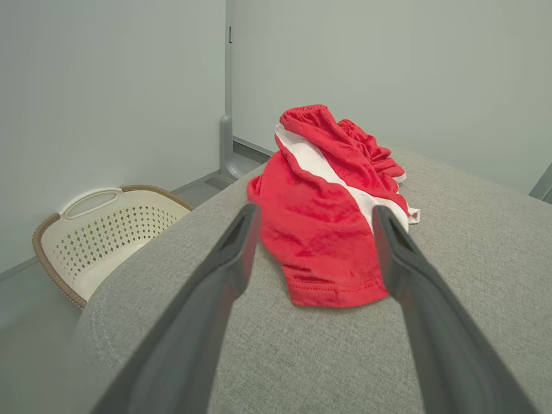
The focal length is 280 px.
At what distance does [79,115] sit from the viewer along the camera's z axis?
497 mm

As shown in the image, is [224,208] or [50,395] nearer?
[224,208]

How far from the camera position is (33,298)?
0.611 m

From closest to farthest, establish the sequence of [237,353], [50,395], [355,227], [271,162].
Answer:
[237,353]
[355,227]
[271,162]
[50,395]

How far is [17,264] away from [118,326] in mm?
480

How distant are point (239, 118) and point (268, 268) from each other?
862mm

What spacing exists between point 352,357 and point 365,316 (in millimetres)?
34

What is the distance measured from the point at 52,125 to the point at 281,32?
61.2 centimetres

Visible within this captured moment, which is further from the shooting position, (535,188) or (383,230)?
(535,188)

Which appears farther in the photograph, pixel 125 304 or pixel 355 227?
pixel 355 227

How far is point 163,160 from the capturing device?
0.678 metres

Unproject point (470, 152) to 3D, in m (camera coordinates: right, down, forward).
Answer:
(0.503, -0.141, 0.670)

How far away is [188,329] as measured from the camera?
0.065m

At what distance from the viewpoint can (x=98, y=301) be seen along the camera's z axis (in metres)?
0.216

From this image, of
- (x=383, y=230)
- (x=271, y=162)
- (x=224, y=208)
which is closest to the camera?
(x=383, y=230)

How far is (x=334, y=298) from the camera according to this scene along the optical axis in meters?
0.211

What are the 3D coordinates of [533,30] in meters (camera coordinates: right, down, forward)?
(0.536, -0.370, 0.497)

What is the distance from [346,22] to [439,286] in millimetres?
808

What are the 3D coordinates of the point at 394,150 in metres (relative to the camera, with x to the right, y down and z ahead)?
(0.207, -0.099, 0.468)

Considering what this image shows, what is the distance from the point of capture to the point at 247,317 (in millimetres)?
215

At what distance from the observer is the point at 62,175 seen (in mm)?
522

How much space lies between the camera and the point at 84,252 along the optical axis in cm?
60.9

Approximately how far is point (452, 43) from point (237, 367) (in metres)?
0.761
